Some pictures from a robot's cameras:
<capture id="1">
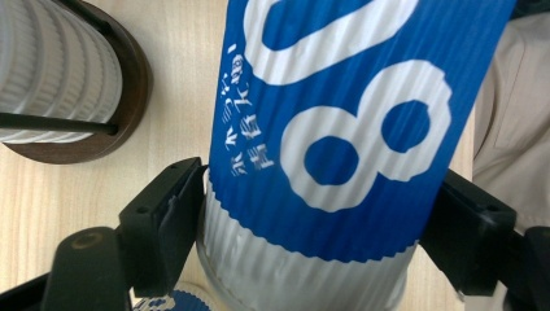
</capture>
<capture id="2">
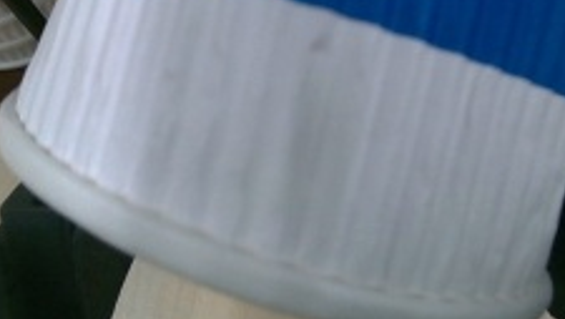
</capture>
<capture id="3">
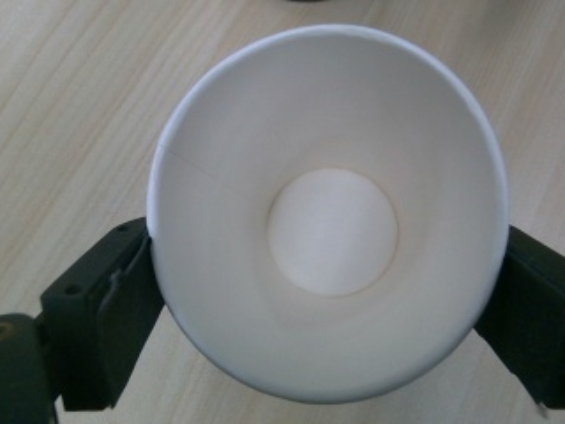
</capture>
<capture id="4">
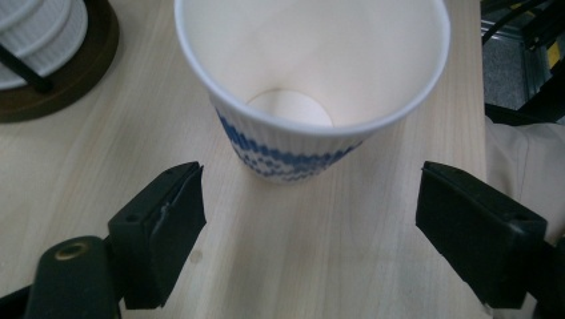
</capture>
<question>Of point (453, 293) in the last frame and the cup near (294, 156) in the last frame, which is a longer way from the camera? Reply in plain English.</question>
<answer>That would be point (453, 293) in the last frame.</answer>
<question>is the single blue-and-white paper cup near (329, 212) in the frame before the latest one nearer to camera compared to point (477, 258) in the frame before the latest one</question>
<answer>No.</answer>
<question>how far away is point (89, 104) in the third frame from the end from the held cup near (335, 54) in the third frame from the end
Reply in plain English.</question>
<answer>Somewhere around 2.9 cm.</answer>
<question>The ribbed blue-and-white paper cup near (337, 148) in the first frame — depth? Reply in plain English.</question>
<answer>Estimated at 4.7 cm.</answer>
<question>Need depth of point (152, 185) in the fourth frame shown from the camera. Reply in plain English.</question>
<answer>I'd estimate 8.2 cm.</answer>
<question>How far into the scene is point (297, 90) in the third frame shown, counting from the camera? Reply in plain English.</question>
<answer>About 8.8 cm.</answer>
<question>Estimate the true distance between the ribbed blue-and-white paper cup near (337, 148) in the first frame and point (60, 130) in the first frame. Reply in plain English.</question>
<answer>About 14.6 cm, straight-line.</answer>
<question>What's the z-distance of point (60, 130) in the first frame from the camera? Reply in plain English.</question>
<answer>Estimated at 13.6 cm.</answer>
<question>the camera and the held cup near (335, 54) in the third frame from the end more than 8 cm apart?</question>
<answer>No.</answer>
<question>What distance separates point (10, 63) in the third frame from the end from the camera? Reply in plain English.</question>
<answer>It's roughly 18.4 cm from the lens.</answer>
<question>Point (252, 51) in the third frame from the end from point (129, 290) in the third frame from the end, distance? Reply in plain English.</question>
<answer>My estimate is 14.6 cm.</answer>
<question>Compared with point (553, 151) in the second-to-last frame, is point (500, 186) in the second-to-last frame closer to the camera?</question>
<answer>Yes.</answer>
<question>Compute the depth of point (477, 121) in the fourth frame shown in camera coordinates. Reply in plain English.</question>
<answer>18.6 cm, roughly.</answer>
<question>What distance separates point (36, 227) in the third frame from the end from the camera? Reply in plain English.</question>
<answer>Its depth is about 7.0 cm.</answer>
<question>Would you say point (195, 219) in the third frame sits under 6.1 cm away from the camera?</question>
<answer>No.</answer>
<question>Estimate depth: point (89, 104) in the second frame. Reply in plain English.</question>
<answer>The depth is 6.0 cm.</answer>
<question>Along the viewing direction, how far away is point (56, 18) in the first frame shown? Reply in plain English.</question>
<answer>Point (56, 18) in the first frame shown sits about 13.1 cm away.</answer>
